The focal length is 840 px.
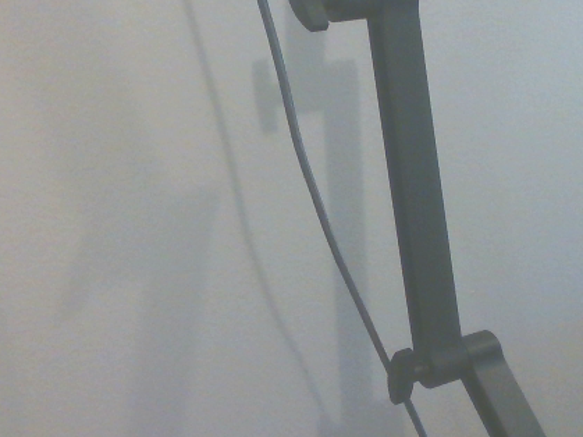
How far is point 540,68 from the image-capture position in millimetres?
673

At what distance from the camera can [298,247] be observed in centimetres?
62.5

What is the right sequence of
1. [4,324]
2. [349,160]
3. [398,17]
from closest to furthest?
1. [398,17]
2. [4,324]
3. [349,160]

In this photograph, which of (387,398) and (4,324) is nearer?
(4,324)

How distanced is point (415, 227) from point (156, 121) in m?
0.18

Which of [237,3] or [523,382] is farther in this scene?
[523,382]

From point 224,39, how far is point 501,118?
0.24 m

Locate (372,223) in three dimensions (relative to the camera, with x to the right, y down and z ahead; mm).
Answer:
(62, 4, 649)

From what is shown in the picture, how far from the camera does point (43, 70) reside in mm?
510

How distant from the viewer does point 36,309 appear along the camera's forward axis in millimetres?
551

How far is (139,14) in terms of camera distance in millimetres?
524

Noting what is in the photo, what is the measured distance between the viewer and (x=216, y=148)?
57.3cm

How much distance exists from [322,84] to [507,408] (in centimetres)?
25.3

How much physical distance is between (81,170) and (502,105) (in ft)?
1.09

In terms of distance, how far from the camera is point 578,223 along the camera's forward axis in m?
0.74

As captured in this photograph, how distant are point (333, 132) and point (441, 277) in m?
0.16

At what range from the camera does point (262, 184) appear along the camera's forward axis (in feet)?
1.96

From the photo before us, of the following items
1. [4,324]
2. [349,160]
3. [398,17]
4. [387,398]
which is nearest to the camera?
[398,17]

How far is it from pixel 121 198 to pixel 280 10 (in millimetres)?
163

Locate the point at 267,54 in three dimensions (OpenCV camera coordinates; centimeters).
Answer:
(-1.6, -11.0, 57.0)

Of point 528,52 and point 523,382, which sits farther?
point 523,382

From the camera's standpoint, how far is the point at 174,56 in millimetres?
542

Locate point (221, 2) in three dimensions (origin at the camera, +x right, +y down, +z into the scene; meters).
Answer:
(-0.045, -0.139, 0.545)
